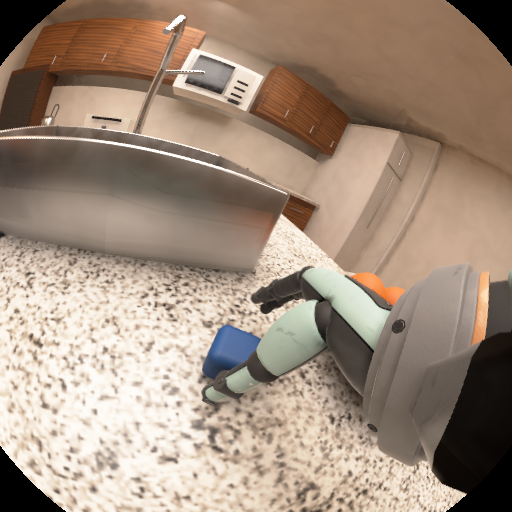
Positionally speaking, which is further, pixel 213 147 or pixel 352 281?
pixel 213 147

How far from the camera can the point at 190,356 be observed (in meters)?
0.137

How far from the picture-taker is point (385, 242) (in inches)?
94.45

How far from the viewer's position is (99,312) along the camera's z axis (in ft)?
0.408

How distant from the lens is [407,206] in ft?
6.895

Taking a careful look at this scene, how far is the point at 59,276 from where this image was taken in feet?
0.399

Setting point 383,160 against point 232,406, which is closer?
point 232,406

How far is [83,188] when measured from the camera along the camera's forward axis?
13.2 centimetres

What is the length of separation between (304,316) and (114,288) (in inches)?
7.10

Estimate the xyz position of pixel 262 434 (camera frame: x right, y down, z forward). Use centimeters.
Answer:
(0.5, 13.1, 9.8)

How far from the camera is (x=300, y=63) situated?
1.805 metres

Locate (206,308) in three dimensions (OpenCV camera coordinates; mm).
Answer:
(-52, 55, 192)

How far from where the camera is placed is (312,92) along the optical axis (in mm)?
1980

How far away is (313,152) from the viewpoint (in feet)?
10.973

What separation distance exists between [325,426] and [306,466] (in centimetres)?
4.4

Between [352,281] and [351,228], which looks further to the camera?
[351,228]

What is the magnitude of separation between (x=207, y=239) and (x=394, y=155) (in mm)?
2889

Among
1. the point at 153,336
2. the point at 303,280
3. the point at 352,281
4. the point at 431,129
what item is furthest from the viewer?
the point at 431,129

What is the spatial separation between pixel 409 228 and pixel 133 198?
315.5 centimetres

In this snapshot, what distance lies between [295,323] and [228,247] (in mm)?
180

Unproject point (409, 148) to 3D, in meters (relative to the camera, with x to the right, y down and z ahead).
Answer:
(2.295, -1.607, 1.896)

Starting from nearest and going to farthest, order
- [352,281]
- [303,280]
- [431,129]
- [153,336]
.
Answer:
[352,281], [303,280], [153,336], [431,129]

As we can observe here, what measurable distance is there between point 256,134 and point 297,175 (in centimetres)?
101.9
